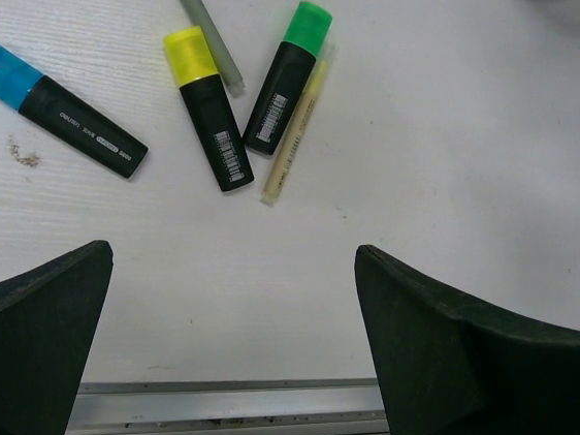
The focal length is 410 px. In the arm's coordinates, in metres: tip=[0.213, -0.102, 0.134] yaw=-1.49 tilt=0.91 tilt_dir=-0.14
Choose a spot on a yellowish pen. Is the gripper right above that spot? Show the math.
Yellowish pen: pixel (283, 164)
Going straight down, the gripper lands at: (185, 229)
Offset right in the picture ≈ 0.064 m
Offset up in the picture ≈ 0.044 m
Picture right, in the arm's axes = (cos(yaw), sin(yaw)) = (cos(-1.49), sin(-1.49)) = (0.081, -0.997)
Picture up, in the arm's axes = (-sin(yaw), cos(yaw)) = (0.997, 0.081)
Move = offset right · picture right + offset up · picture up = 0.064 · (0.081, -0.997) + 0.044 · (0.997, 0.081) = (0.049, -0.060) m
Target = tip + move = (0.213, -0.102) + (0.049, -0.060) = (0.262, -0.162) m
Distance to move = √(0.049² + (-0.060)²) = 0.077 m
Lined up (within 0.02 m)? 0.077 ≥ 0.02, so no
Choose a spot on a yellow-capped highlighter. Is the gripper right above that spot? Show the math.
Yellow-capped highlighter: pixel (198, 79)
Going straight down, the gripper lands at: (185, 229)
Offset right in the picture ≈ 0.005 m
Offset up in the picture ≈ 0.095 m
Picture right, in the arm's axes = (cos(yaw), sin(yaw)) = (cos(-1.49), sin(-1.49)) = (0.081, -0.997)
Picture up, in the arm's axes = (-sin(yaw), cos(yaw)) = (0.997, 0.081)
Move = offset right · picture right + offset up · picture up = 0.005 · (0.081, -0.997) + 0.095 · (0.997, 0.081) = (0.095, 0.003) m
Target = tip + move = (0.213, -0.102) + (0.095, 0.003) = (0.308, -0.099) m
Distance to move = √(0.095² + 0.003²) = 0.095 m
Lined up (within 0.02 m)? 0.095 ≥ 0.02, so no
